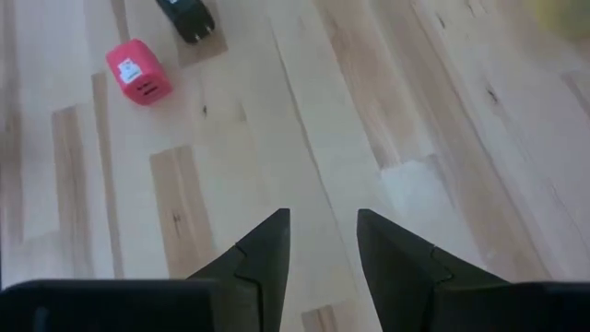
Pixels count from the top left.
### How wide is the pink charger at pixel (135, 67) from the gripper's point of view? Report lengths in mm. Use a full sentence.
The span of the pink charger at pixel (135, 67) from edge to edge is 37 mm.

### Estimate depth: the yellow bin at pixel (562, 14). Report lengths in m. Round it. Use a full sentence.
In this image, the depth of the yellow bin at pixel (562, 14) is roughly 0.24 m.

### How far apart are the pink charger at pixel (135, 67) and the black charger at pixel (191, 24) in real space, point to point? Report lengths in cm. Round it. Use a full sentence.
Between the pink charger at pixel (135, 67) and the black charger at pixel (191, 24), the distance is 6 cm.

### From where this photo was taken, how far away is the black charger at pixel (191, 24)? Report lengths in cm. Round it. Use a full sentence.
The camera sees the black charger at pixel (191, 24) at a depth of 26 cm.

